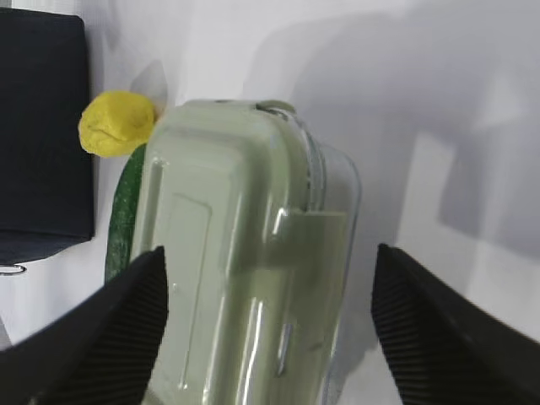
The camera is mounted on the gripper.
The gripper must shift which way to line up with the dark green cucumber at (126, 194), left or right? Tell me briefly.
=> Easy: left.
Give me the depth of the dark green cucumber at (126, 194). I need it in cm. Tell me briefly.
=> 26 centimeters or so.
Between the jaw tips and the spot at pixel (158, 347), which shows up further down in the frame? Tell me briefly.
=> The spot at pixel (158, 347) is further down in the frame.
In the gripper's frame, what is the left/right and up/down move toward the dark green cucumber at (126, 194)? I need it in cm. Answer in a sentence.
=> It's 9 centimeters to the left and 4 centimeters down.
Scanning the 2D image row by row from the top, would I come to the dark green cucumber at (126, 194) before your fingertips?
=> Yes.
